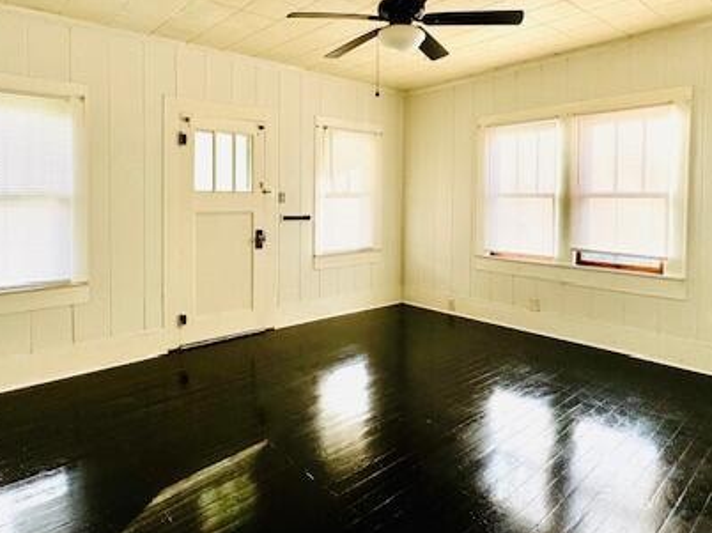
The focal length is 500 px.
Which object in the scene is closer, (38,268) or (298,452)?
(298,452)

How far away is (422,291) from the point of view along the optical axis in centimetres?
622

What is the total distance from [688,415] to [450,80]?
3.91 m

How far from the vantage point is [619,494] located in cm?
244

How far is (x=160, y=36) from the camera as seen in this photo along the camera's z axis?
4028 millimetres

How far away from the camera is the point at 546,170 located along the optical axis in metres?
4.87

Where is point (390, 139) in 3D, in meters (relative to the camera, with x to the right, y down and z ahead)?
(0.43, -1.59, 6.06)

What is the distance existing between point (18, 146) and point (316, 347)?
281 cm

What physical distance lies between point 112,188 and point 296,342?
6.84 feet

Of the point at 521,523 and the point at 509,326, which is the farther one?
the point at 509,326

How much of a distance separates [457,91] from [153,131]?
3314 millimetres

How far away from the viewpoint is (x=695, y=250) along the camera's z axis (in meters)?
3.96

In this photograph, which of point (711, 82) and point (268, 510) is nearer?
point (268, 510)

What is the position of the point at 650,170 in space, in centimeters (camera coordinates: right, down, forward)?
(247, -81, 414)

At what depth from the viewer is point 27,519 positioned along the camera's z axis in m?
2.24

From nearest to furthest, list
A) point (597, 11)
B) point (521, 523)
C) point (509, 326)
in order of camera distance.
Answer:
1. point (521, 523)
2. point (597, 11)
3. point (509, 326)

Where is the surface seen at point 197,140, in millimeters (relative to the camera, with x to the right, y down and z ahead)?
(-1432, -1145, 4420)

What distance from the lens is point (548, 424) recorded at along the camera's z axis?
314 centimetres

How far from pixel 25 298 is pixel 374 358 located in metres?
2.68

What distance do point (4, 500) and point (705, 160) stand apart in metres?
4.91

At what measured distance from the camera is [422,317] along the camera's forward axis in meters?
5.69

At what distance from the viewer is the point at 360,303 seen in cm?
601

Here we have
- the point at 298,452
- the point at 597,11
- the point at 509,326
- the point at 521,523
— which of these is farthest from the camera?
the point at 509,326
